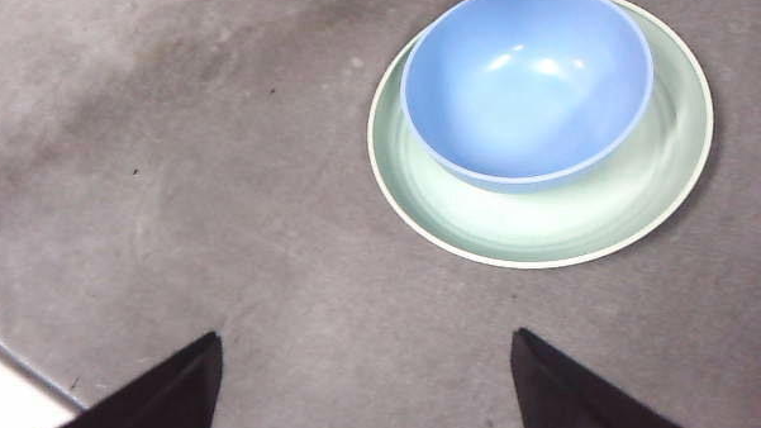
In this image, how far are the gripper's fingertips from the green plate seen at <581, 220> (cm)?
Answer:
about 24.4 centimeters
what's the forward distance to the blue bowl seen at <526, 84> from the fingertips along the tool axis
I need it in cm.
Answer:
about 28.2 centimeters
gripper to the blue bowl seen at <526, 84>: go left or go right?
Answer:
right
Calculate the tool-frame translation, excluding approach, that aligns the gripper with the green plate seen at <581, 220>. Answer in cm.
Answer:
right 12.5 centimeters, then down 5.3 centimeters
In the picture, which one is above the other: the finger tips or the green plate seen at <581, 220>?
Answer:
the green plate seen at <581, 220>
